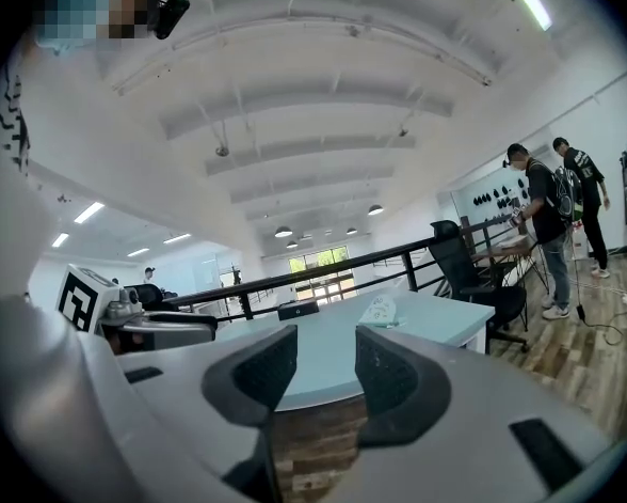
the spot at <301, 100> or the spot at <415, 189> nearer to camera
the spot at <301, 100>
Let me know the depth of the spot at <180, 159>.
about 9.2 feet
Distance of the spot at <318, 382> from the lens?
about 1.1 feet
